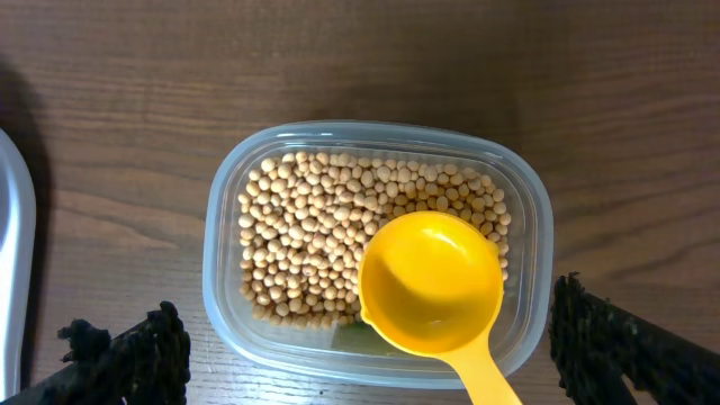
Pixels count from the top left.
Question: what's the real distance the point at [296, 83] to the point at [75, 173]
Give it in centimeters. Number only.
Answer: 16.6

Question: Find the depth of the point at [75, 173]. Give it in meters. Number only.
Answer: 0.251

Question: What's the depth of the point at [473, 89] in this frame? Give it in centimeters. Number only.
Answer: 23.9

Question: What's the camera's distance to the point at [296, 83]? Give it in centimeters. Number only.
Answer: 24.4

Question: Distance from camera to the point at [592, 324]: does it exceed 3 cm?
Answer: yes

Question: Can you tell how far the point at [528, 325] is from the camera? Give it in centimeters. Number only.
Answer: 16.5

